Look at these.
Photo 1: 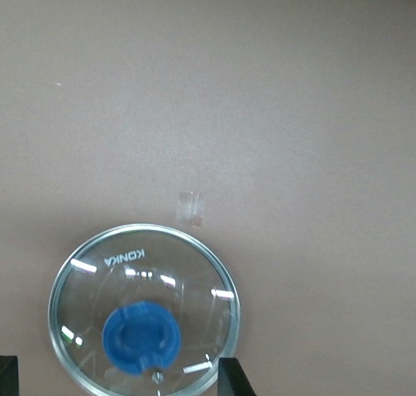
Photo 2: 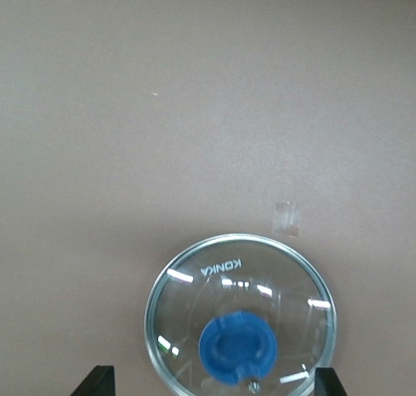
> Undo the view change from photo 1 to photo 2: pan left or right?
Right
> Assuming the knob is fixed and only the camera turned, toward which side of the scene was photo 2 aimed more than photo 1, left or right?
Left
